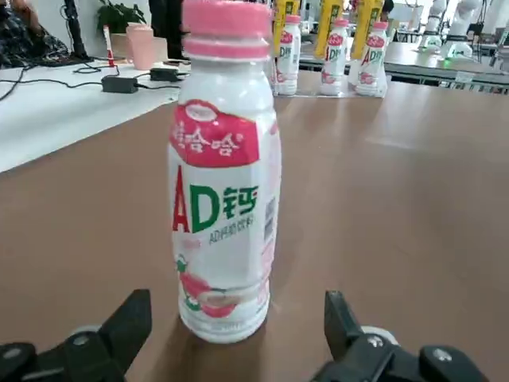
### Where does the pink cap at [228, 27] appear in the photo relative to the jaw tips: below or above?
The pink cap at [228, 27] appears above the jaw tips in the photo.

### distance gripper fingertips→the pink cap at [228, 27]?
I estimate 123 mm.

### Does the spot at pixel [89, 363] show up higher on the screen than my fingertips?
No.

